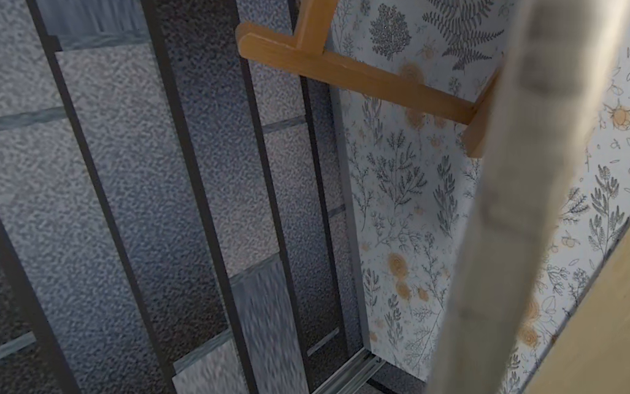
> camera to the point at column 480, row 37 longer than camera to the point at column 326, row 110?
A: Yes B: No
B
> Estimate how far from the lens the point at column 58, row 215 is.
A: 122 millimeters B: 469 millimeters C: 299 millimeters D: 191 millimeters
B
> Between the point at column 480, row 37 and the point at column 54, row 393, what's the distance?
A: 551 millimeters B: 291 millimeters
A
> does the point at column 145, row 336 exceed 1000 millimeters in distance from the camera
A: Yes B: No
B
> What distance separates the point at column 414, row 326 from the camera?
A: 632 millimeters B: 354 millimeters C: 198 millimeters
A
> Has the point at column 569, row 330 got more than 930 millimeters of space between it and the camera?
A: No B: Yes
A
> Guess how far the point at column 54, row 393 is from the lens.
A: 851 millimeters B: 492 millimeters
B
